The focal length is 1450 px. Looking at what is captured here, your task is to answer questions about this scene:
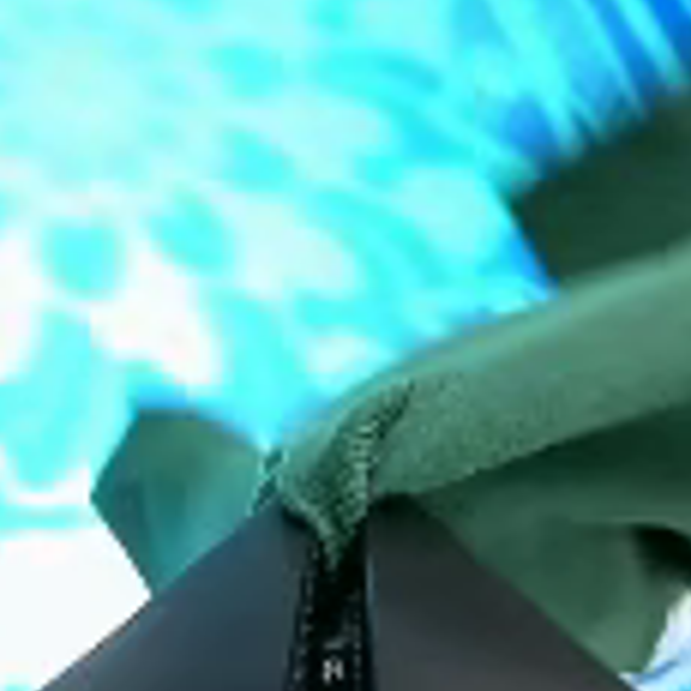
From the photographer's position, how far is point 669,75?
943 millimetres

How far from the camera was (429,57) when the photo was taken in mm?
879

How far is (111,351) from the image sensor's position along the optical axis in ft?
2.369

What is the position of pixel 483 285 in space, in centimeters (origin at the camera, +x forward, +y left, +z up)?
(81.9, -7.8, 3.4)

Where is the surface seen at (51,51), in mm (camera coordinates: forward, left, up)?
(789, 162, 162)

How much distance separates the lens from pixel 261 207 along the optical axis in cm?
79.1

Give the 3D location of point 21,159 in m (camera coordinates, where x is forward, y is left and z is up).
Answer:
(0.753, 0.170, 0.098)

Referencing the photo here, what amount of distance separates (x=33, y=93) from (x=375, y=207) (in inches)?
7.84

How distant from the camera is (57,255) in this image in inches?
28.98

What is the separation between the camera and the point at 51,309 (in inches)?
28.41

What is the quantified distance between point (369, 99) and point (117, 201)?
0.175 metres

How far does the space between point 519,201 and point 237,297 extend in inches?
7.70

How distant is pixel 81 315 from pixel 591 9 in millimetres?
422

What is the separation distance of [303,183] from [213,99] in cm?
7.0

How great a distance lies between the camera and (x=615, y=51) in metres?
0.936

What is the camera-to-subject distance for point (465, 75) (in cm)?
88.2

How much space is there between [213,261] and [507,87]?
241 mm

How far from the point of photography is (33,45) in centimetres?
78.6
